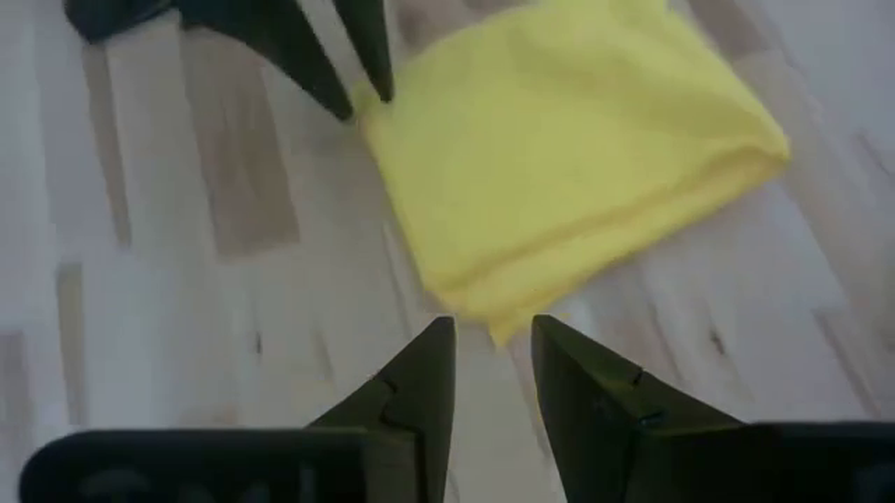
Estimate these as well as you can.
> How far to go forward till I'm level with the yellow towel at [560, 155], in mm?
165 mm
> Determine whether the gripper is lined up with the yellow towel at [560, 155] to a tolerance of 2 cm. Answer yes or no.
no
